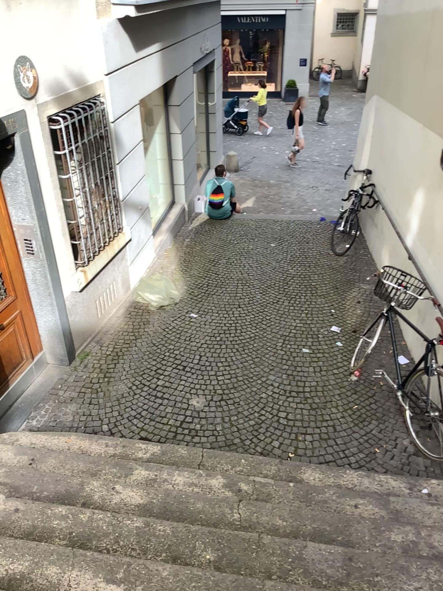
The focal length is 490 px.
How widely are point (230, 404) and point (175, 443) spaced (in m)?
0.68

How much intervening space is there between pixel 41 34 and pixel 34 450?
305cm

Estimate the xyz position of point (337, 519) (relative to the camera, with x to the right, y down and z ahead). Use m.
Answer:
(0.65, 1.28, 2.72)

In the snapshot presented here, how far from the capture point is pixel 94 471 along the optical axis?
3.14m

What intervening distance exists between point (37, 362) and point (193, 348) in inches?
58.7

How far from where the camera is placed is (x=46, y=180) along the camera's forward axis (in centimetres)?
389

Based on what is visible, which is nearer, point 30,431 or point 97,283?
point 30,431

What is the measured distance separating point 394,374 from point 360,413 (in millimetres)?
442

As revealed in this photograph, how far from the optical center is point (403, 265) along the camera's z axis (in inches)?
195

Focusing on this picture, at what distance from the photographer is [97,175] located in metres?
4.64

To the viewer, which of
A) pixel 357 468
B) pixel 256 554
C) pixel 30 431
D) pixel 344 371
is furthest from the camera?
pixel 344 371

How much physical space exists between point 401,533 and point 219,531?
1.00 metres

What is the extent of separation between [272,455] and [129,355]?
1.85 metres

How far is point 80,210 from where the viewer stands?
4.43 metres

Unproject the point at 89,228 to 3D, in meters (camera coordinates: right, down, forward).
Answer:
(-1.24, -0.57, 4.64)

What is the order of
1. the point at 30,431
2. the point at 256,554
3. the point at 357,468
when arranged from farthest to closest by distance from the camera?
the point at 30,431 → the point at 357,468 → the point at 256,554

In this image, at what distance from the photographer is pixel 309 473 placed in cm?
329

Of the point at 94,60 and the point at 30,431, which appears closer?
the point at 30,431

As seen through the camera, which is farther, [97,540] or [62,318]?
[62,318]

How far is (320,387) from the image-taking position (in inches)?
175

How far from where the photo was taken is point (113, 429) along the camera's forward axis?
13.0ft

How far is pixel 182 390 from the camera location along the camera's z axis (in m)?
4.41

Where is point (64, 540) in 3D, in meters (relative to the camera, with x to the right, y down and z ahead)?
(-0.76, 1.23, 2.40)
